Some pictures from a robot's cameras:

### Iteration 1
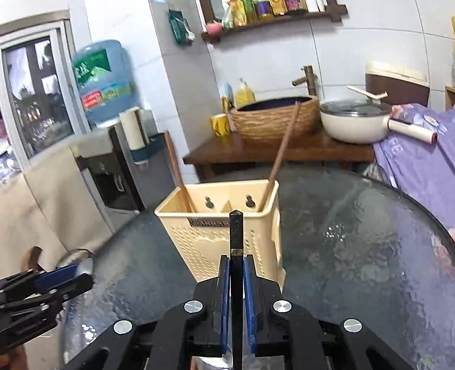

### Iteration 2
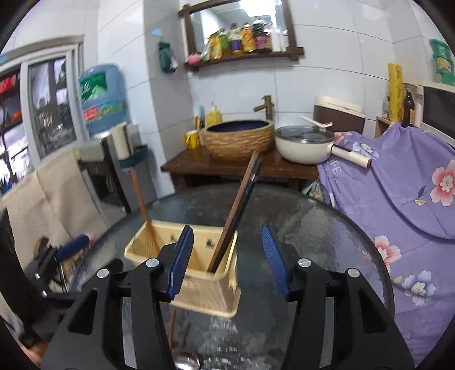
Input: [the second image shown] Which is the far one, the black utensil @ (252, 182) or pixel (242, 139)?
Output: pixel (242, 139)
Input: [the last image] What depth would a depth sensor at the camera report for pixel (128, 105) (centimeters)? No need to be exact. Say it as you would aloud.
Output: eighty-five centimetres
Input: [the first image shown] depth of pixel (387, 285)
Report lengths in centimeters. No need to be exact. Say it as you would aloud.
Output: twenty-five centimetres
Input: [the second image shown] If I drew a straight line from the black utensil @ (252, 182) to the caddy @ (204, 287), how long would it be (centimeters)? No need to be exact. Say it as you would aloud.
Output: fourteen centimetres
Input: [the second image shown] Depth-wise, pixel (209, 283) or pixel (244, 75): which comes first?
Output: pixel (209, 283)
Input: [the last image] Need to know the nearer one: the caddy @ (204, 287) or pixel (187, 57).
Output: the caddy @ (204, 287)
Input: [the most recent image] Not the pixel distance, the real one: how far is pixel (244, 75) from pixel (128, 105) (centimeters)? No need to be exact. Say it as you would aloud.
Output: seventy-three centimetres
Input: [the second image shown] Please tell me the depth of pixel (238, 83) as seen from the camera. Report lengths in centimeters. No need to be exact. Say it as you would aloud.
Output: ninety-nine centimetres
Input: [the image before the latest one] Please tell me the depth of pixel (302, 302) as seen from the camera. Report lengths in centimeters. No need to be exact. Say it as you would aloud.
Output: twenty-seven centimetres
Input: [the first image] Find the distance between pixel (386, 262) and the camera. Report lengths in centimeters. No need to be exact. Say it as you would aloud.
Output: twenty-eight centimetres
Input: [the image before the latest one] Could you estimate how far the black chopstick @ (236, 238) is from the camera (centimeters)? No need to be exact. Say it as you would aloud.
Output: twelve centimetres
